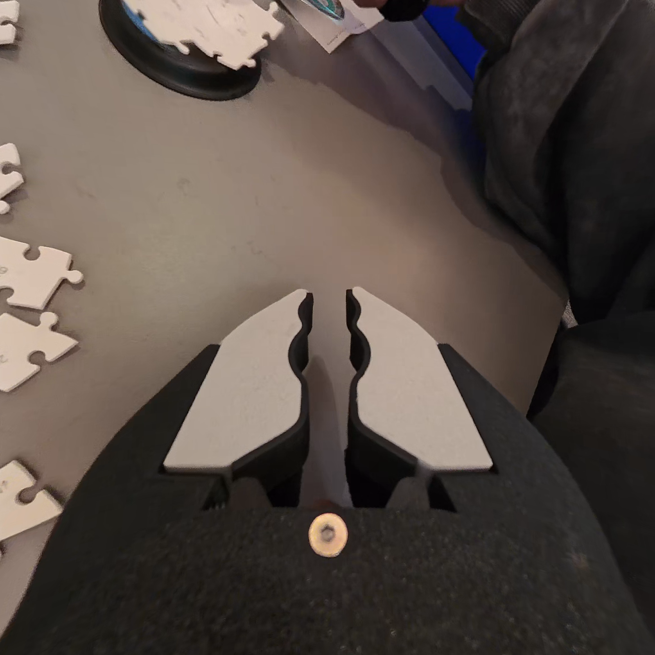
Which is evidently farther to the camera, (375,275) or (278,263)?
(375,275)

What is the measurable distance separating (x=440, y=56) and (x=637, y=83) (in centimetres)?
20.0

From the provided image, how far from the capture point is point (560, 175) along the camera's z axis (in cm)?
24.5

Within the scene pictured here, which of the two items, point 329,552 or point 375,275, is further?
point 375,275

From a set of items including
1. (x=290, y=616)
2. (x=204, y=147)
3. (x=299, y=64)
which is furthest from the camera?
(x=299, y=64)

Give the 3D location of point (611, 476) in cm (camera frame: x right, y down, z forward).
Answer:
(16.1, 8.4, 17.8)

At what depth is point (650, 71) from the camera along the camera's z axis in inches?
7.46

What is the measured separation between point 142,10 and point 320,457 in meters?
0.254

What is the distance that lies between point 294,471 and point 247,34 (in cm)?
24.8

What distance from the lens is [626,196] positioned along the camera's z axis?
0.226m

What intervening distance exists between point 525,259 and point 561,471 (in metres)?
0.292

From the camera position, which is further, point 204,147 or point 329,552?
point 204,147

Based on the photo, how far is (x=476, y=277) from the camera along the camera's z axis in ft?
0.854

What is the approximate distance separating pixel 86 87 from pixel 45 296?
0.117m

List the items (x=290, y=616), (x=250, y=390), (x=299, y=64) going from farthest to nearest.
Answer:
1. (x=299, y=64)
2. (x=250, y=390)
3. (x=290, y=616)

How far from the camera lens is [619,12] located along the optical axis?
0.547ft

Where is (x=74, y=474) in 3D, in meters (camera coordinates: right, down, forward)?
(-0.098, 0.057, 0.127)

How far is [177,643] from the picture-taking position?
4.1 cm

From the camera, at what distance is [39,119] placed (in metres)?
0.149

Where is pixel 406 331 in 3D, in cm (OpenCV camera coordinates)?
(2.5, 0.1, 10.0)

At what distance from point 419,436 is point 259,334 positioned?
0.055 meters

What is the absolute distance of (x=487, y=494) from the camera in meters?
0.059

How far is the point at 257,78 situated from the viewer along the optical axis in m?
0.207
